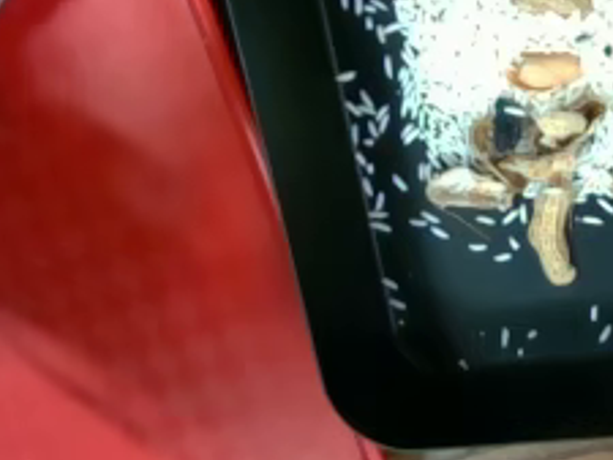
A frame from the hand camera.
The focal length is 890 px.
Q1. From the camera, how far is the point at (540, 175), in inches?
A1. 10.4

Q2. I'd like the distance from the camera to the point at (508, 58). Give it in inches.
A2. 10.3

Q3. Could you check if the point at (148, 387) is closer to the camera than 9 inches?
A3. no

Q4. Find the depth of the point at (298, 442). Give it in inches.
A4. 13.3

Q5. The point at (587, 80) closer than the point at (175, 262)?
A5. yes

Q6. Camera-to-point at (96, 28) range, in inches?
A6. 12.8

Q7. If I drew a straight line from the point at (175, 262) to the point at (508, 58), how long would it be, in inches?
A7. 5.7

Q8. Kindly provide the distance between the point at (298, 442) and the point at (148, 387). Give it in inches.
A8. 2.5

